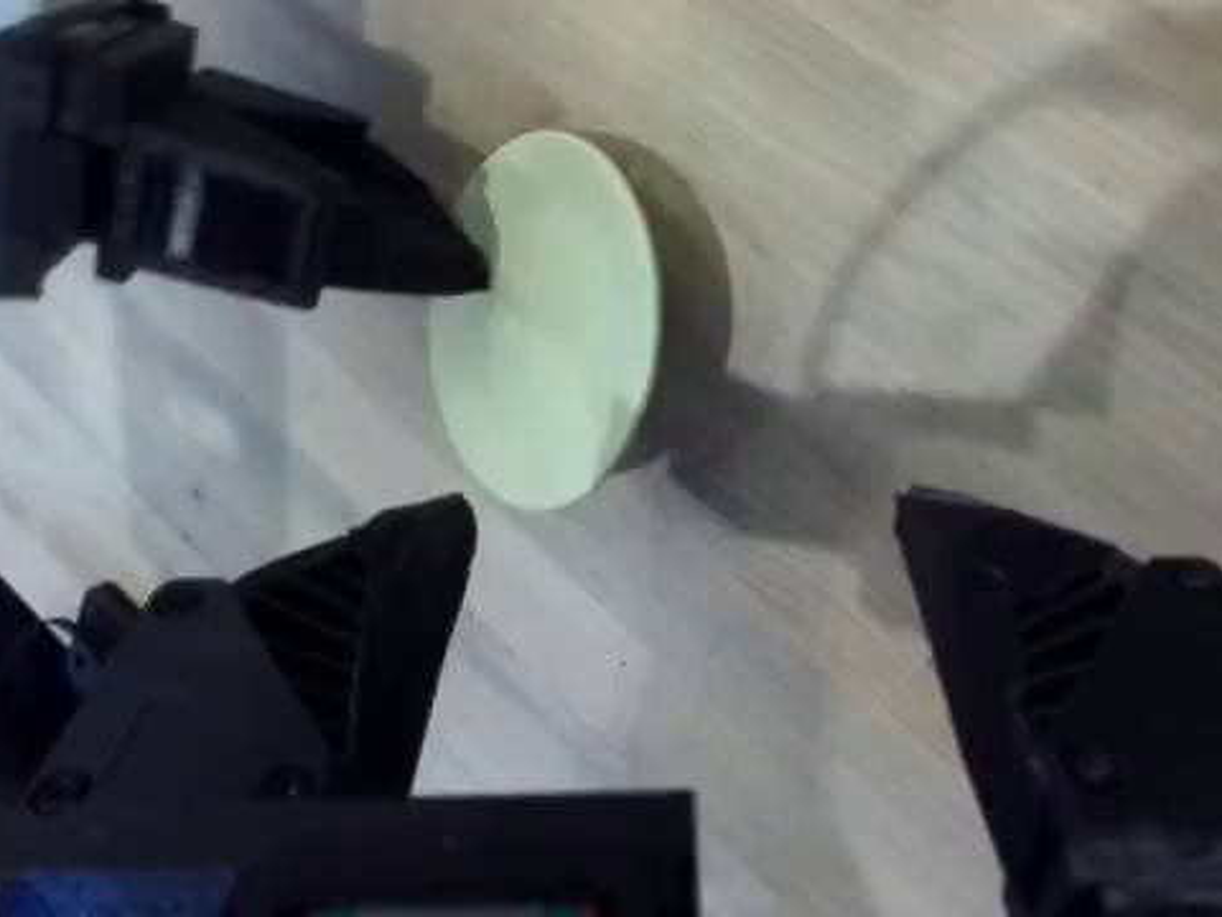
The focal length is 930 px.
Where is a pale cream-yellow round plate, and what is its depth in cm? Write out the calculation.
Pixel: (546, 345)
Edge pixels: (544, 133), (544, 508)
Apparent size = 508 - 133 = 375 px
Real size ≈ 11.5 cm
Depth = focal length · real size / apparent size = 930 · 11.5 / 375 = 28.5 cm
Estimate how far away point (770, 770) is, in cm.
32.2
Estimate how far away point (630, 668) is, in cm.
33.8
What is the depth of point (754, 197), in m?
0.273
